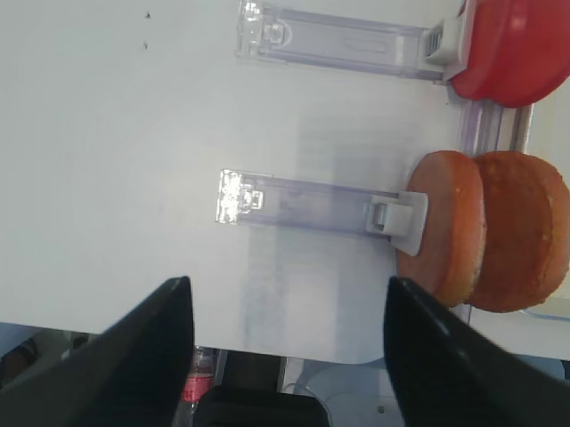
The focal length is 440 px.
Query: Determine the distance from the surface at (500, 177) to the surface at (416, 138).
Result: 7.3 cm
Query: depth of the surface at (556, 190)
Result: 22.6 cm
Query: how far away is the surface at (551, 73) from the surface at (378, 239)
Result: 14.7 cm
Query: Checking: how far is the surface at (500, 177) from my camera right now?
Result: 25.2 cm
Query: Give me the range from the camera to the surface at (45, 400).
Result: 6.3 cm
